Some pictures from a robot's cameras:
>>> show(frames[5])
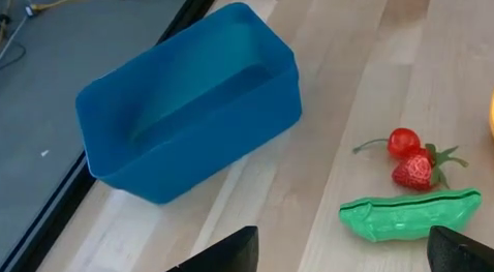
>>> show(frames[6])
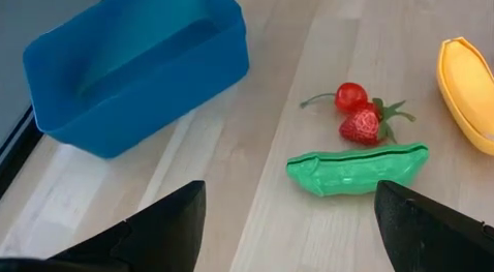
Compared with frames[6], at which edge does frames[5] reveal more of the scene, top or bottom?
top
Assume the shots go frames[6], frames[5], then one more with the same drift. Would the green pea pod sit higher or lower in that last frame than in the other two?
lower
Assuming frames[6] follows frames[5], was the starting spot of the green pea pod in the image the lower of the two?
yes
